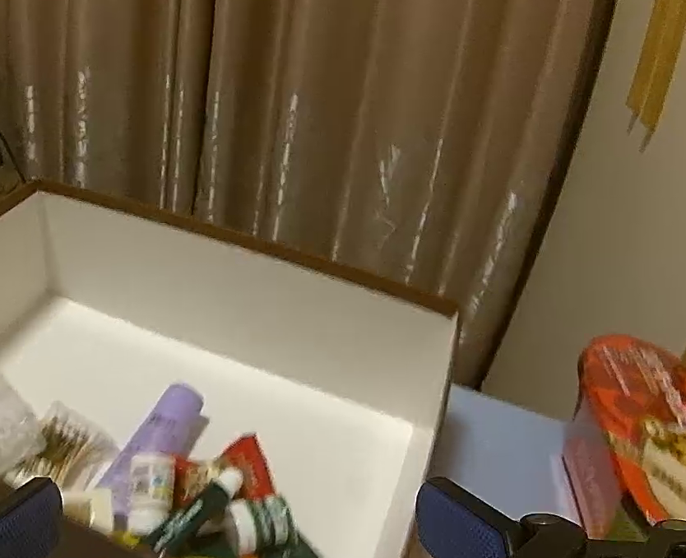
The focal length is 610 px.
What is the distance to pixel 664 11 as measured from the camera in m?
0.686

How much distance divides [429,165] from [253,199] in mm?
452

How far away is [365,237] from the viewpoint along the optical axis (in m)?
1.483

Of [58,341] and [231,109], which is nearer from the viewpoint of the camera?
[58,341]

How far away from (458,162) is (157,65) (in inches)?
28.62

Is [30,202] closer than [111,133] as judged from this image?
Yes

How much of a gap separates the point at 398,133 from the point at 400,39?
20.8 cm

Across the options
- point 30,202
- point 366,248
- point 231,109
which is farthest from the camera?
point 366,248

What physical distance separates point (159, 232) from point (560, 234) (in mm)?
904

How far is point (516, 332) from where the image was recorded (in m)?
1.319

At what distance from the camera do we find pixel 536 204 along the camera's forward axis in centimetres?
126.5

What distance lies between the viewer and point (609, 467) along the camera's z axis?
36.0 centimetres

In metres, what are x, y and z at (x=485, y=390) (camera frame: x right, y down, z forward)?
(0.364, 0.272, 1.506)

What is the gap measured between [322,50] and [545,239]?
2.014ft

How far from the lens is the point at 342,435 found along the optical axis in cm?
43.8

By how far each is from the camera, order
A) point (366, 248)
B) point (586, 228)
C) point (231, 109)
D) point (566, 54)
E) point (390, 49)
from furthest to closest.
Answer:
point (366, 248)
point (231, 109)
point (390, 49)
point (566, 54)
point (586, 228)

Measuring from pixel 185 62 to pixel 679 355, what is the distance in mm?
1147

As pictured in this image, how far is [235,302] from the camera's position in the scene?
1.465 feet

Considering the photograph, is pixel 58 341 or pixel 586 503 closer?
pixel 586 503

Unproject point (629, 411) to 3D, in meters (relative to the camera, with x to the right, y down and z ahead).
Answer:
(0.200, 0.085, 0.384)

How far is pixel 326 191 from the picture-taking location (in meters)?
1.451

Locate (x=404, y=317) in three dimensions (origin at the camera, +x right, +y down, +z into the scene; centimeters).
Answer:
(4.1, 2.5, 41.3)

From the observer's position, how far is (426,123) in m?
1.280
